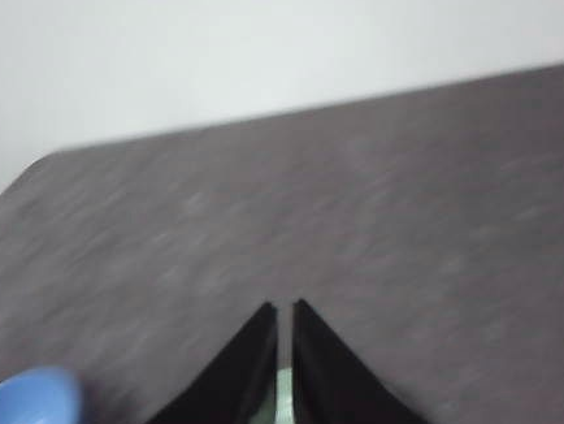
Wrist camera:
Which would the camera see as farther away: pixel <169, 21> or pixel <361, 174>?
pixel <169, 21>
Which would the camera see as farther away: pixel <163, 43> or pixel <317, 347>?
pixel <163, 43>
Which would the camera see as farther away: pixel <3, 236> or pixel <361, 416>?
pixel <3, 236>
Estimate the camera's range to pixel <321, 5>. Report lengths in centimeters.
about 74.9 cm
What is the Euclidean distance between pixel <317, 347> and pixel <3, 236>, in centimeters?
about 90.4 cm
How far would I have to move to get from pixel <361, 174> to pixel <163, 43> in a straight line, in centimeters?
about 38.1 cm
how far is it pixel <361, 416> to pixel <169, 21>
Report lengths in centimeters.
about 82.7 cm
